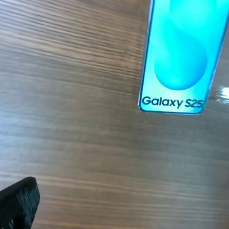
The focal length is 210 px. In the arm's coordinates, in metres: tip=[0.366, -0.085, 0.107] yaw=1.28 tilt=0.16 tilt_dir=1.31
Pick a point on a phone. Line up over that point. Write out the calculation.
Phone: at (184, 57)
Going straight down, the gripper lands at: (120, 95)
Offset right in the picture: about 0.059 m
Offset up in the picture: about 0.036 m
Picture right, in the arm's axes = (cos(yaw), sin(yaw)) = (cos(1.28), sin(1.28)) = (0.287, 0.958)
Picture up, in the arm's axes = (-sin(yaw), cos(yaw)) = (-0.958, 0.287)
Move = offset right * picture right + offset up * picture up = 0.059 * (0.287, 0.958) + 0.036 * (-0.958, 0.287) = (-0.018, 0.067) m
Goal = tip + move = (0.366, -0.085) + (-0.018, 0.067) = (0.348, -0.018) m
Length of the move = sqrt((-0.018)^2 + 0.067^2) = 0.069 m
Lined up already (within 0.02 m)? 0.069 >= 0.02, so no
